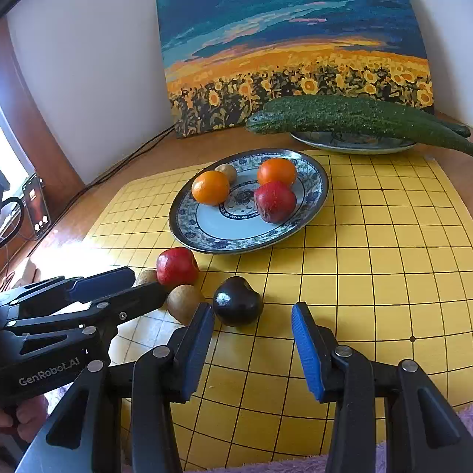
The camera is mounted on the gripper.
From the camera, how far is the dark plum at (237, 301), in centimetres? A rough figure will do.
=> about 12 cm
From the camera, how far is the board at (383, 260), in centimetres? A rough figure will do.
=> about 14 cm
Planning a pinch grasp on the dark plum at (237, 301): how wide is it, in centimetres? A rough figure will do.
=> about 3 cm
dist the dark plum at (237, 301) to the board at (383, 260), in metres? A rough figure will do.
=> about 0.10 m
